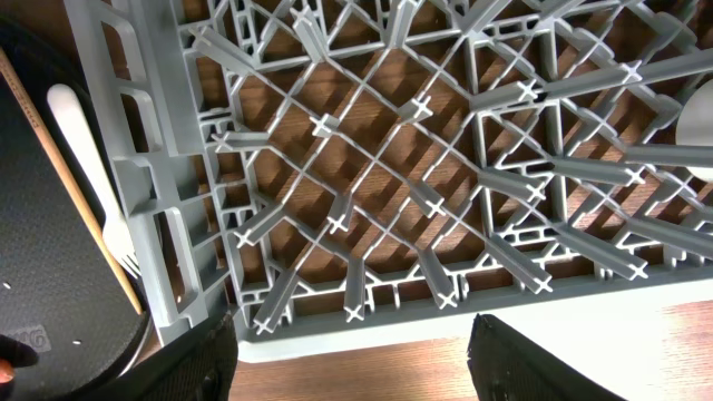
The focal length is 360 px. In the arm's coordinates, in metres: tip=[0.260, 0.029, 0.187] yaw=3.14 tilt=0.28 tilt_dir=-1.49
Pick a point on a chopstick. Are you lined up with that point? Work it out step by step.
Chopstick: at (40, 129)
Spot straight below the gripper: (360, 209)
Offset right in the picture: about -0.254 m
Offset up in the picture: about 0.061 m
Picture right, in the arm's axes = (cos(yaw), sin(yaw)) = (cos(3.14), sin(3.14)) = (-1.000, 0.002)
Picture up, in the arm's axes = (-sin(yaw), cos(yaw)) = (-0.002, -1.000)
Move = offset right * picture right + offset up * picture up = -0.254 * (-1.000, 0.002) + 0.061 * (-0.002, -1.000) = (0.254, -0.062) m
Goal = tip + move = (0.260, 0.029) + (0.254, -0.062) = (0.514, -0.033) m
Length of the move = sqrt(0.254^2 + (-0.062)^2) = 0.261 m
Lined up (within 0.02 m)? 0.261 >= 0.02, so no
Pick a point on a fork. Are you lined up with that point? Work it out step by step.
Fork: at (62, 100)
Spot straight below the gripper: (360, 209)
Offset right in the picture: about -0.230 m
Offset up in the picture: about 0.083 m
Picture right, in the arm's axes = (cos(yaw), sin(yaw)) = (cos(3.14), sin(3.14)) = (-1.000, 0.002)
Picture up, in the arm's axes = (-sin(yaw), cos(yaw)) = (-0.002, -1.000)
Move = offset right * picture right + offset up * picture up = -0.230 * (-1.000, 0.002) + 0.083 * (-0.002, -1.000) = (0.230, -0.083) m
Goal = tip + move = (0.260, 0.029) + (0.230, -0.083) = (0.490, -0.054) m
Length of the move = sqrt(0.230^2 + (-0.083)^2) = 0.245 m
Lined up (within 0.02 m)? 0.245 >= 0.02, so no
